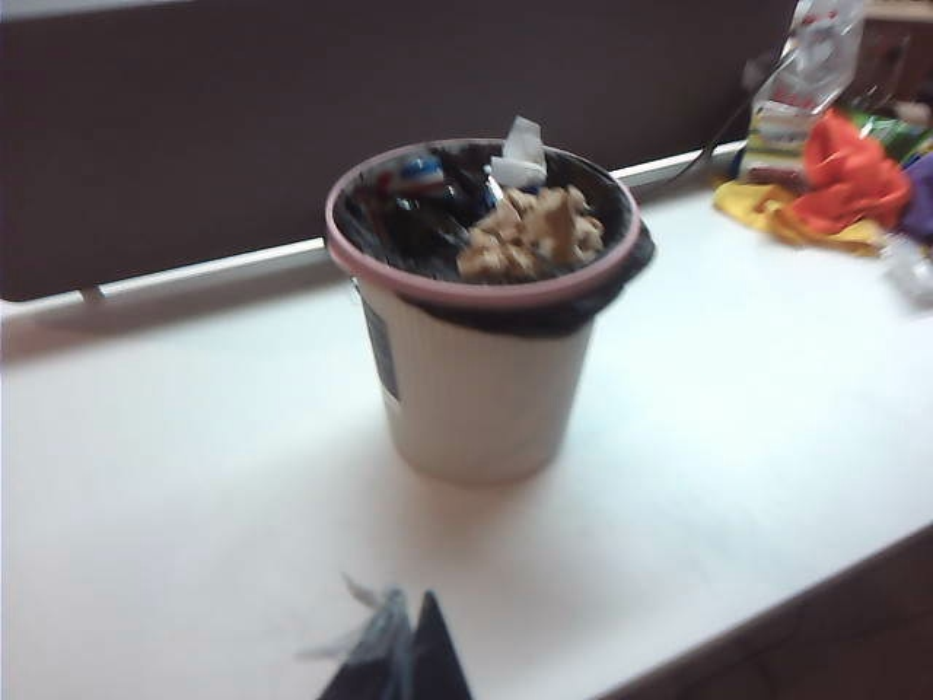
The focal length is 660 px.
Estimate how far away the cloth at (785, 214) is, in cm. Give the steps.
True size ≈ 24.8 cm
Edge pixels: (716, 189), (877, 249)
Size in pixels = √((877 - 716)² + (249 - 189)²) = 172 px
Distance from the camera = focal length × true size / size in pixels = 660 × 24.8 / 172 = 95.2 cm
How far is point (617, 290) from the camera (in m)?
0.499
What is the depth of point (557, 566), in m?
0.585
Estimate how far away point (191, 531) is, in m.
0.608
